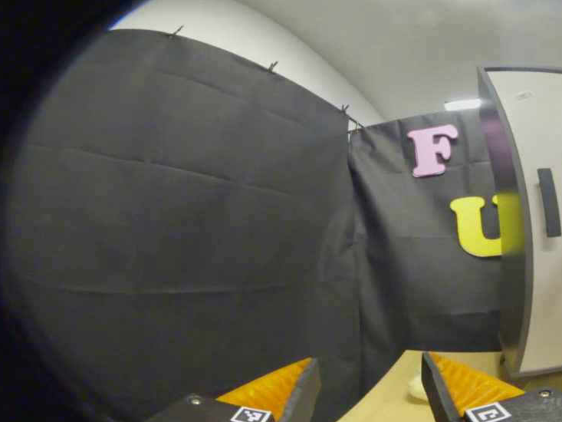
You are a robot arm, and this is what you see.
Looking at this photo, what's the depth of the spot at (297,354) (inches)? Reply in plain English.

The depth of the spot at (297,354) is 31.3 inches.

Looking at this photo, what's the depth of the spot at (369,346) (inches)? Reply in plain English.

The depth of the spot at (369,346) is 38.0 inches.

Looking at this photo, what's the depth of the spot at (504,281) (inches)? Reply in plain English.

The depth of the spot at (504,281) is 18.8 inches.

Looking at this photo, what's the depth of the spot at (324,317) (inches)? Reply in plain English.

The depth of the spot at (324,317) is 36.8 inches.

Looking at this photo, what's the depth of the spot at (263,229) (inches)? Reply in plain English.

The depth of the spot at (263,229) is 34.7 inches.

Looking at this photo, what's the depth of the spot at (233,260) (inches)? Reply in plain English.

The depth of the spot at (233,260) is 30.5 inches.

